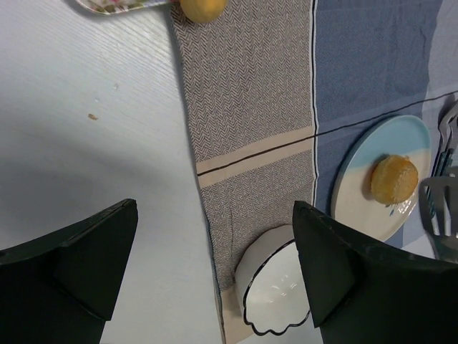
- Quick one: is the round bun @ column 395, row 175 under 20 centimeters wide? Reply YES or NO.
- YES
